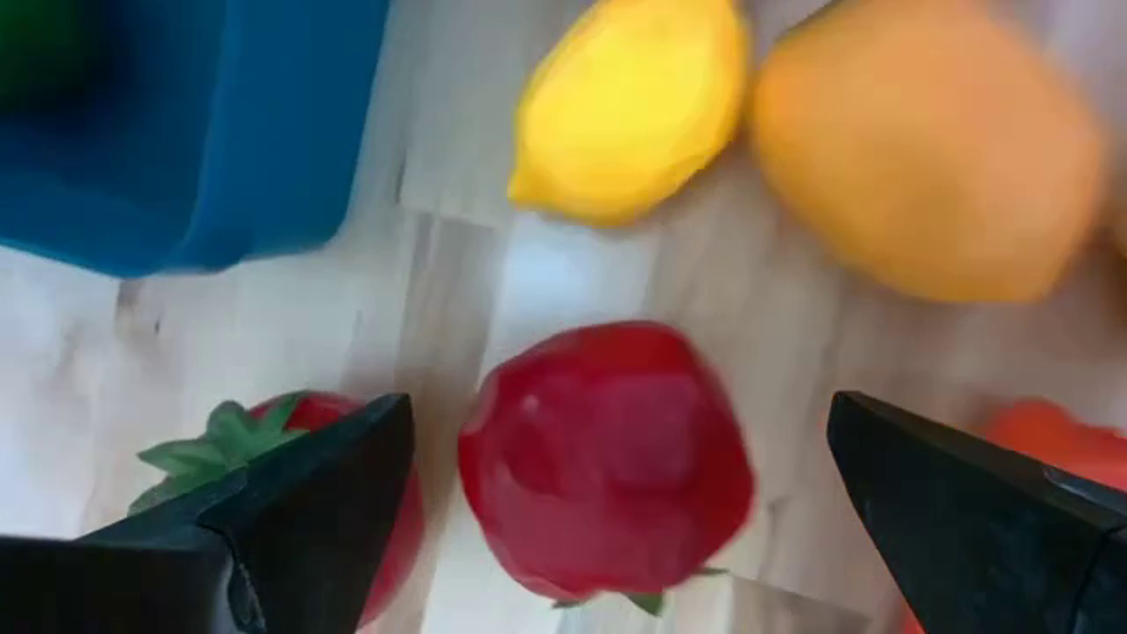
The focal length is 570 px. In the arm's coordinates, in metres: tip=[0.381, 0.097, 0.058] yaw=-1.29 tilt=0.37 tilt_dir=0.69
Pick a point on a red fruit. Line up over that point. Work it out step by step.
Red fruit: pixel (608, 481)
Going straight down, the gripper lands at: (624, 415)
Offset right in the image ≈ -0.004 m
Offset up in the image ≈ -0.012 m
Image right, in the arm's axes = (cos(yaw), sin(yaw)) = (cos(-1.29), sin(-1.29)) = (0.277, -0.961)
Image up, in the arm's axes = (-sin(yaw), cos(yaw)) = (0.961, 0.277)
Move = offset right × image right + offset up × image up = -0.004 × (0.277, -0.961) + (-0.012) × (0.961, 0.277) = (-0.013, 0.001) m
Target = tip + move = (0.381, 0.097) + (-0.013, 0.001) = (0.368, 0.098) m
Distance to move = √((-0.013)² + 0.001²) = 0.013 m
Already lined up (within 0.02 m)? 0.013 < 0.02, so yes
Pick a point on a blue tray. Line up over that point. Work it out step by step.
Blue tray: pixel (182, 175)
Going straight down, the gripper lands at: (624, 415)
Offset right in the image ≈ -0.150 m
Offset up in the image ≈ 0.068 m
Image right, in the arm's axes = (cos(yaw), sin(yaw)) = (cos(-1.29), sin(-1.29)) = (0.277, -0.961)
Image up, in the arm's axes = (-sin(yaw), cos(yaw)) = (0.961, 0.277)
Move = offset right × image right + offset up × image up = -0.150 × (0.277, -0.961) + 0.068 × (0.961, 0.277) = (0.024, 0.163) m
Target = tip + move = (0.381, 0.097) + (0.024, 0.163) = (0.405, 0.260) m
Distance to move = √(0.024² + 0.163²) = 0.165 m
Already lined up (within 0.02 m)? 0.165 ≥ 0.02, so no
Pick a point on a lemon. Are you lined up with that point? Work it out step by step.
Lemon: pixel (627, 111)
Going straight down, the gripper lands at: (624, 415)
Offset right in the image ≈ 0.000 m
Offset up in the image ≈ 0.066 m
Image right, in the arm's axes = (cos(yaw), sin(yaw)) = (cos(-1.29), sin(-1.29)) = (0.277, -0.961)
Image up, in the arm's axes = (-sin(yaw), cos(yaw)) = (0.961, 0.277)
Move = offset right × image right + offset up × image up = 0.000 × (0.277, -0.961) + 0.066 × (0.961, 0.277) = (0.063, 0.018) m
Target = tip + move = (0.381, 0.097) + (0.063, 0.018) = (0.444, 0.115) m
Distance to move = √(0.063² + 0.018²) = 0.066 m
Lined up (within 0.02 m)? 0.066 ≥ 0.02, so no
